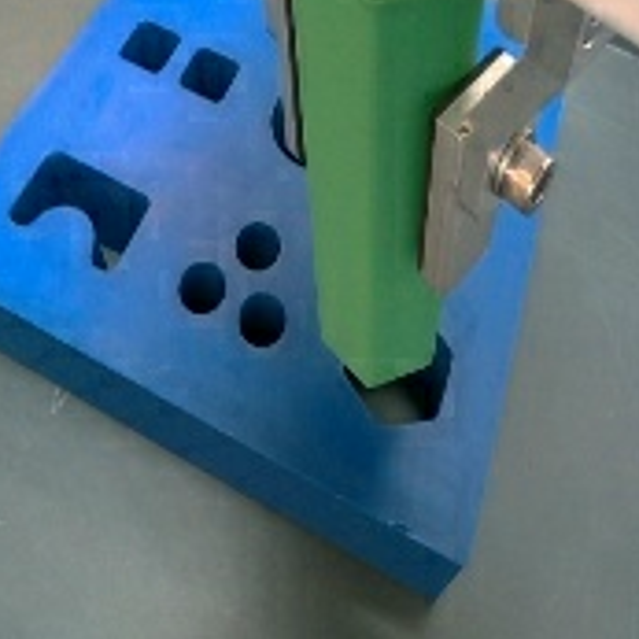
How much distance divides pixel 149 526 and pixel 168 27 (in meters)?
0.18

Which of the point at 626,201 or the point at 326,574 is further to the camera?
the point at 626,201

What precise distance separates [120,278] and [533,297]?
7.99 inches

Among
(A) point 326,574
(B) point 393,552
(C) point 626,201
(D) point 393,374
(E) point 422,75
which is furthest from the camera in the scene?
(C) point 626,201

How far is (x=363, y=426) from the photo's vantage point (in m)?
0.21

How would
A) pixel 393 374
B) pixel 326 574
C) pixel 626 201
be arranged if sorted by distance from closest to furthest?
pixel 393 374
pixel 326 574
pixel 626 201

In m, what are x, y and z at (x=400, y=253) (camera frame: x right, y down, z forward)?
(0.020, -0.012, 0.137)

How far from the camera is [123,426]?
0.26m

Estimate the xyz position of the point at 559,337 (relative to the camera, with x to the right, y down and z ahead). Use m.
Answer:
(0.124, 0.007, 0.290)

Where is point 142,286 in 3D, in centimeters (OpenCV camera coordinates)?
(-7.0, -1.0, 23.3)

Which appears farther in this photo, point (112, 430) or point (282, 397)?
point (112, 430)

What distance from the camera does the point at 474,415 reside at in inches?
8.62

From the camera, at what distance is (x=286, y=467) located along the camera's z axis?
208 mm

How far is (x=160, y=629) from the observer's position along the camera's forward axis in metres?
0.23

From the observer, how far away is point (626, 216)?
322 millimetres

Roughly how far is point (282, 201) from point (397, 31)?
0.16m

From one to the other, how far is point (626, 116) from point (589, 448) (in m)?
0.18

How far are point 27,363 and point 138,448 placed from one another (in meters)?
0.06

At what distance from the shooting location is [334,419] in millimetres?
215

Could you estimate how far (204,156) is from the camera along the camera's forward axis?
0.26 m

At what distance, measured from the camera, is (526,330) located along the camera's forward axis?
29.1 cm

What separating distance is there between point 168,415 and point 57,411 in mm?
70

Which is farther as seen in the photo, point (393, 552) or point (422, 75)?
point (393, 552)
